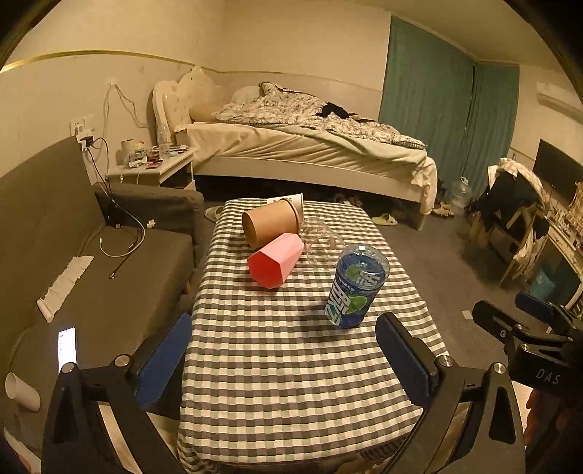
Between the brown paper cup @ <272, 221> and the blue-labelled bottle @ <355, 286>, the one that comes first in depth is the blue-labelled bottle.
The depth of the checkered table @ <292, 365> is 26 cm.
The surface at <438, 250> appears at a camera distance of 144 cm.
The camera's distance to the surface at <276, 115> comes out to 138 cm.
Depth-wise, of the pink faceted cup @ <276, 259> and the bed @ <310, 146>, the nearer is the pink faceted cup.
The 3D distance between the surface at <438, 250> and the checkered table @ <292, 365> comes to 170 cm.
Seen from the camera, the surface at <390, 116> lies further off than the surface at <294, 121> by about 105 cm.
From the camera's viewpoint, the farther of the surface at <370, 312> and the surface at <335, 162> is the surface at <335, 162>.
